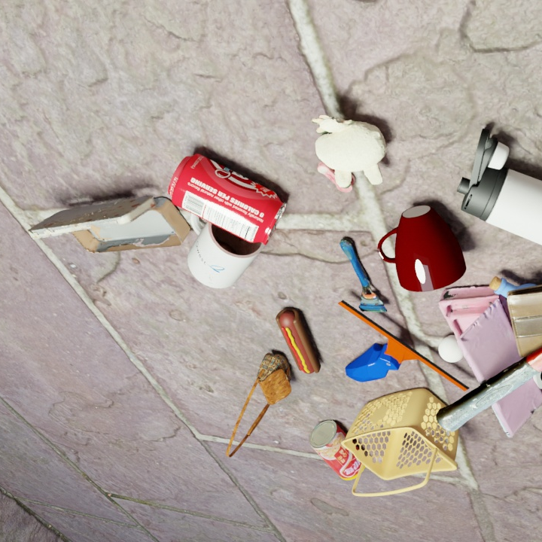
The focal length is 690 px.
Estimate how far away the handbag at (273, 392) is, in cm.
120.4
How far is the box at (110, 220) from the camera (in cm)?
104.0
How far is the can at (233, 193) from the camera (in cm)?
91.1
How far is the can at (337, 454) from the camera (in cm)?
138.2
